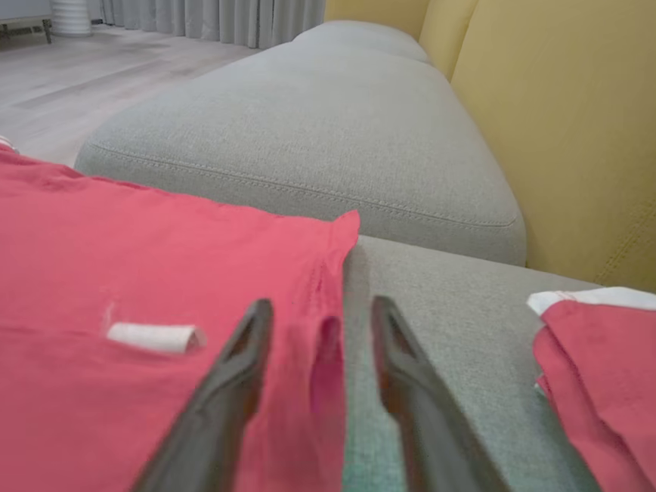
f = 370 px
**Quick one: depth of point (433, 45)? A rough figure will do. Tell me briefly.**
1.63 metres.

**Give a pixel on the small white label, and its distance along the optical axis in metres.**
(153, 338), 0.14 metres

**Report the depth value at point (615, 380). A rough figure will do. Answer in a sentence.**
I'd estimate 0.13 metres.

